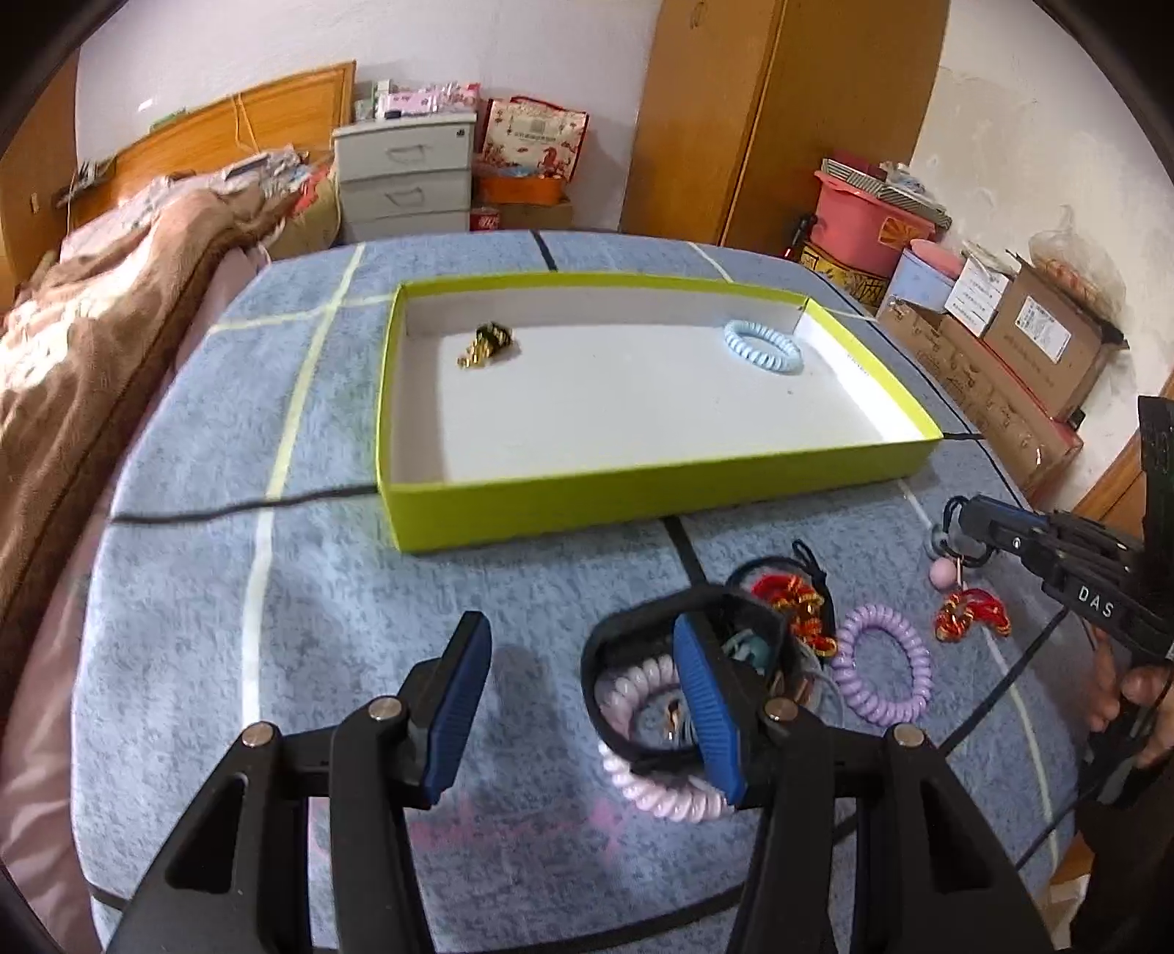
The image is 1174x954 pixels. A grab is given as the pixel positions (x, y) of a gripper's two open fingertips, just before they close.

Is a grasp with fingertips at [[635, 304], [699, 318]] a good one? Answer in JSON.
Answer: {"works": false, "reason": "too_narrow"}

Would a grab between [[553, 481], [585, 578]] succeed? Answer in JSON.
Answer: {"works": false, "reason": "off_balance"}

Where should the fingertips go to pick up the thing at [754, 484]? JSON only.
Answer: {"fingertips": [[701, 452], [756, 549]]}

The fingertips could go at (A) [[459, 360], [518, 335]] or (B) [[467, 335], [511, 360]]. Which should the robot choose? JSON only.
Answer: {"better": "B", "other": "slips"}

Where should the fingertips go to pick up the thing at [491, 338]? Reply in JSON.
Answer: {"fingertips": [[470, 333], [510, 360]]}

